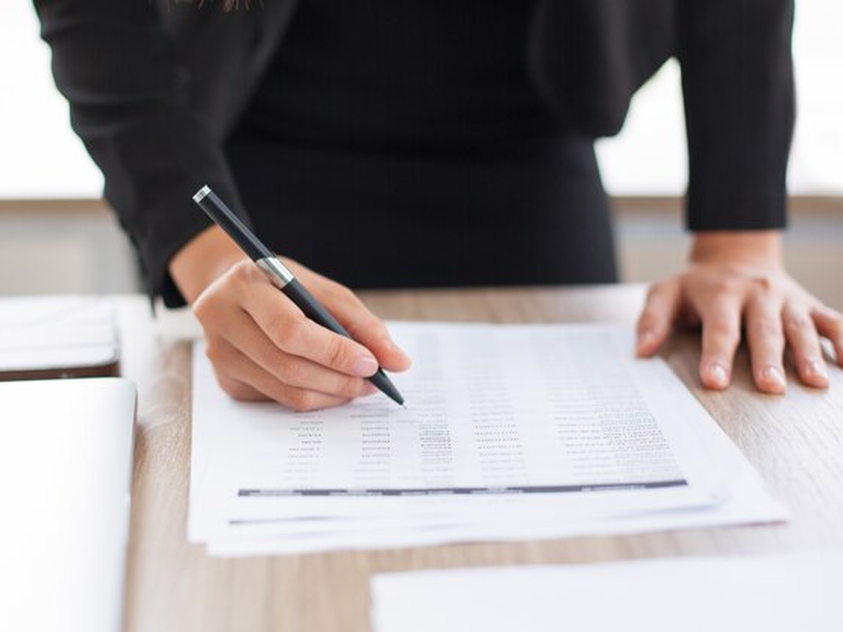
<question>How far does the pen @ (281, 276) extend at its longest?
Options: 74mm | 137mm</question>
<answer>137mm</answer>
<question>How wide must the gripper open to fit around the pen @ (281, 276)?</question>
<answer>9mm.</answer>
<question>How distant is the white document @ (472, 450) from the pen @ (281, 276)?
Options: 178mm | 260mm | 121mm</question>
<answer>121mm</answer>
<question>From the camera, how far is the white document @ (472, 450)?
Options: 460mm | 308mm | 1028mm | 688mm</question>
<answer>688mm</answer>
